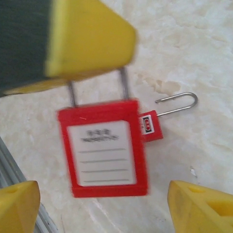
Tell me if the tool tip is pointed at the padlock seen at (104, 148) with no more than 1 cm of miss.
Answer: No
